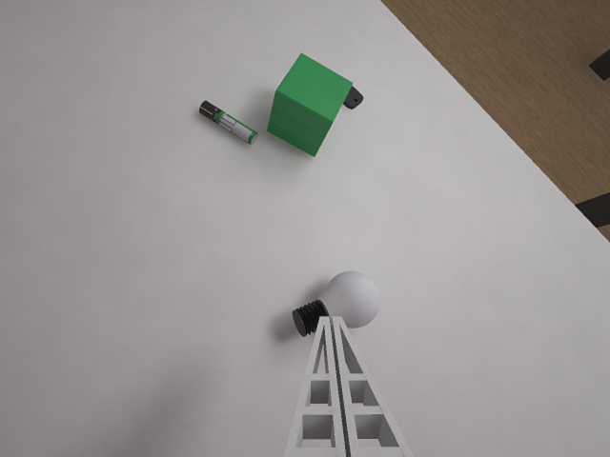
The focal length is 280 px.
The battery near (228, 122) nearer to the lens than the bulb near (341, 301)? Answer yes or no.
no
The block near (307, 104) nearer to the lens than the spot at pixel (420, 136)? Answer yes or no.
yes
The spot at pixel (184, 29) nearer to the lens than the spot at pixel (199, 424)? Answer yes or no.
no
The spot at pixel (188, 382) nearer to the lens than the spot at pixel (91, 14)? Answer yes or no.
yes
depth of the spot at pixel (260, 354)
~17.0 centimeters
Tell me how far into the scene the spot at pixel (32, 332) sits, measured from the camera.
~14.5 centimeters
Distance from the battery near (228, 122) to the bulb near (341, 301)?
~14.8 centimeters
